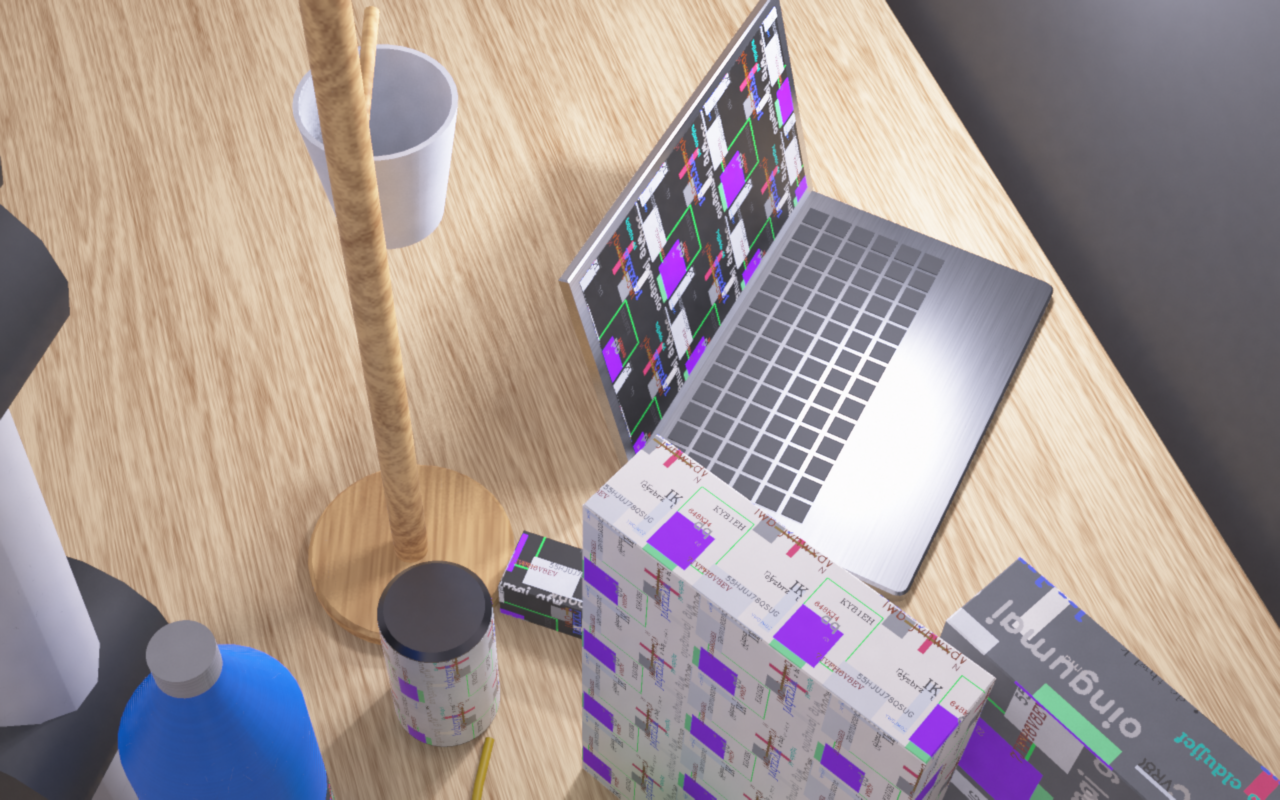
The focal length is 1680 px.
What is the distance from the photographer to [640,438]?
1145 millimetres

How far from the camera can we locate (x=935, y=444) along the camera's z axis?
1171mm

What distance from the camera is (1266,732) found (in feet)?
3.492

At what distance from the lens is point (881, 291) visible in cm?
124.9

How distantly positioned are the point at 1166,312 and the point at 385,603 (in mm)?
596

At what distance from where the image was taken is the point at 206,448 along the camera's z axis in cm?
116.6

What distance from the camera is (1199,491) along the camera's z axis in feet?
3.982

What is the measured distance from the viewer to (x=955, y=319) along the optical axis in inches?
48.71

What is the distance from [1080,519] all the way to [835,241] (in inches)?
11.11

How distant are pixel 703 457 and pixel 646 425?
0.046 meters

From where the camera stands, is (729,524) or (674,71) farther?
(674,71)

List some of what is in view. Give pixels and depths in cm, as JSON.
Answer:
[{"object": "box", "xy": [751, 656], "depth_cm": 76.9}, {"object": "laptop", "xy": [794, 326], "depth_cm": 122.9}]

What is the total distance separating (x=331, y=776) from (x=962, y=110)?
773 millimetres

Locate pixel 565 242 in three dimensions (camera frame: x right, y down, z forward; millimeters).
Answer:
(-57, -120, 1286)

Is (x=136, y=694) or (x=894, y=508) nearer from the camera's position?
(x=136, y=694)

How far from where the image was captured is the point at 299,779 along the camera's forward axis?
80.2 cm

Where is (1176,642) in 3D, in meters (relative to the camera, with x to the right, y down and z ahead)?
(0.350, 0.158, 1.100)

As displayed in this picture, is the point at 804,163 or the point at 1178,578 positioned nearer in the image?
the point at 1178,578
